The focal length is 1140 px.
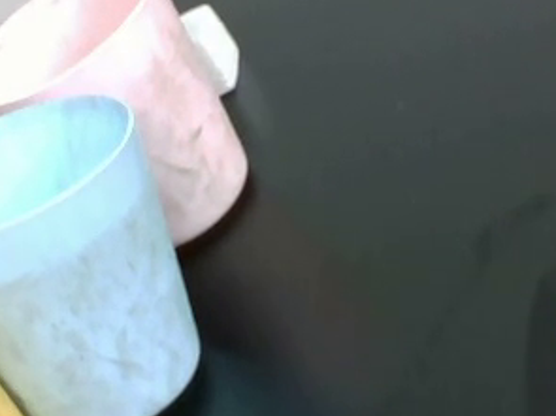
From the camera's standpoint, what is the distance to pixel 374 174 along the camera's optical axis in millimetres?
379

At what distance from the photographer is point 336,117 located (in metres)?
0.416

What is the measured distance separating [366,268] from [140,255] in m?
0.076

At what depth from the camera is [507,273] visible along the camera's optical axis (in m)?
0.315

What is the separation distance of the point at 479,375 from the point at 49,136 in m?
0.142

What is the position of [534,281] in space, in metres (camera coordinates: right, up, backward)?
(0.069, -0.020, -0.308)

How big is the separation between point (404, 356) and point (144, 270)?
7.5 centimetres

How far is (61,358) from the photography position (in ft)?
0.981

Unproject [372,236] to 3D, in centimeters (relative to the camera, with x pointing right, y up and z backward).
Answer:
(2.9, -0.9, -35.5)

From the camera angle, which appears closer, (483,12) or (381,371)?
(381,371)

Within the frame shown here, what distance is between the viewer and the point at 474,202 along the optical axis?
343 millimetres

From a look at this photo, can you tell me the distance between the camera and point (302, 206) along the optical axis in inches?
15.17

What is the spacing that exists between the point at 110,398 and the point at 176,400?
31 millimetres

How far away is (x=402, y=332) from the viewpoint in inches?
12.50

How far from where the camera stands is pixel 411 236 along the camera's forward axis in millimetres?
346

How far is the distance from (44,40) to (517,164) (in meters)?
0.178

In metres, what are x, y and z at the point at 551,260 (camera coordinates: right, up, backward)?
(0.073, -0.014, -0.310)

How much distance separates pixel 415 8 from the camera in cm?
44.5

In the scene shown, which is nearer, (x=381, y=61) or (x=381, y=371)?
(x=381, y=371)

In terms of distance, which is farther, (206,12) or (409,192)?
(206,12)

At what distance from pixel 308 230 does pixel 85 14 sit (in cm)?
11.9
